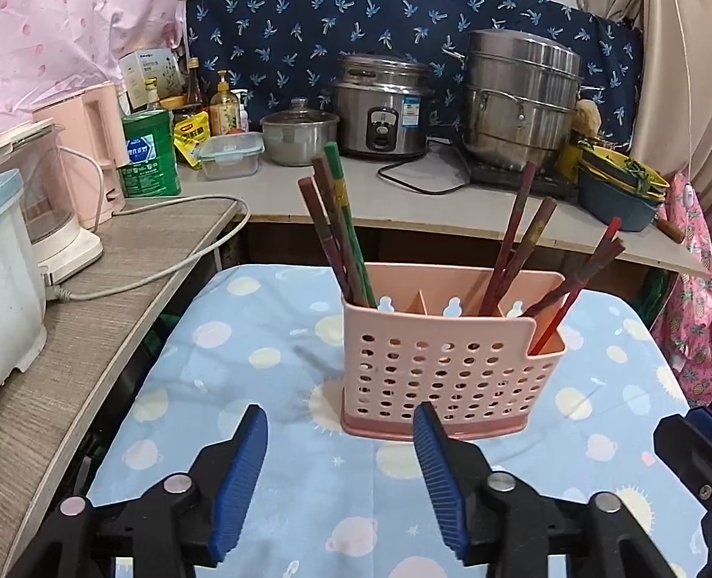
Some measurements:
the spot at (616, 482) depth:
26.2 cm
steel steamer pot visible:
true
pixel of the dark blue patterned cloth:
(398, 23)
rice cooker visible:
true
